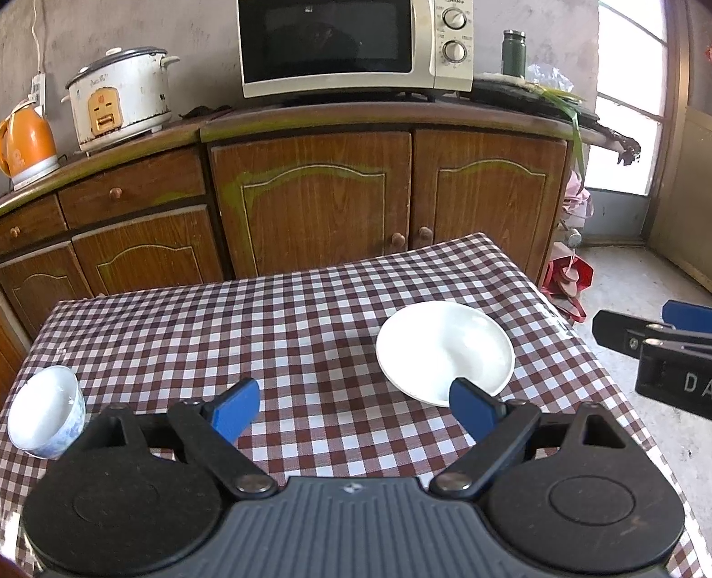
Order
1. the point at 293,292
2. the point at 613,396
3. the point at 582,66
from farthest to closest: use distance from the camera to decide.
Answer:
the point at 582,66 > the point at 293,292 > the point at 613,396

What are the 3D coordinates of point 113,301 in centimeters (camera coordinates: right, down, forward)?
(-45.5, 1.8, 51.2)

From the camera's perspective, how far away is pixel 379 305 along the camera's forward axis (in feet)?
1.564

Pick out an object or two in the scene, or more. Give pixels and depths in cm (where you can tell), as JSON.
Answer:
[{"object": "white plate", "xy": [445, 346], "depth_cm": 39.3}, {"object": "table stand brown wooden cabinets", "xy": [311, 204], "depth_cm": 61.9}, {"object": "checked table", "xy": [266, 322], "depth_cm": 45.0}, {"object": "orange kettle", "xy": [23, 144]}, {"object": "green flask", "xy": [512, 53], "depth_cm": 66.0}, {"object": "microwave", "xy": [352, 42], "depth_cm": 51.3}]

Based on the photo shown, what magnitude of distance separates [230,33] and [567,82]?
1089mm

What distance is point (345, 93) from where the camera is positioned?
0.606 meters

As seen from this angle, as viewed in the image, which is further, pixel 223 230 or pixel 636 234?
pixel 636 234

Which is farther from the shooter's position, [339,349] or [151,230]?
[151,230]

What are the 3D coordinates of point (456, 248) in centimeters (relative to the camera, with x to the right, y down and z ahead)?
(18.7, -7.6, 60.5)

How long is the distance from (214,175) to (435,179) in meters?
0.419

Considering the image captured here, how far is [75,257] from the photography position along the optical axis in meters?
0.581

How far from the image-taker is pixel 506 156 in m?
0.604

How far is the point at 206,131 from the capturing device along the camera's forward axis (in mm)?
500

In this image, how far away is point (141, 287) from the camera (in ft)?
2.184

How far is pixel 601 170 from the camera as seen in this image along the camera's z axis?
1.357 meters

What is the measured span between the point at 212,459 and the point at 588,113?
92.5 cm

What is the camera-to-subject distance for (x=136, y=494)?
0.152 ft

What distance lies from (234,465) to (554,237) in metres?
0.868
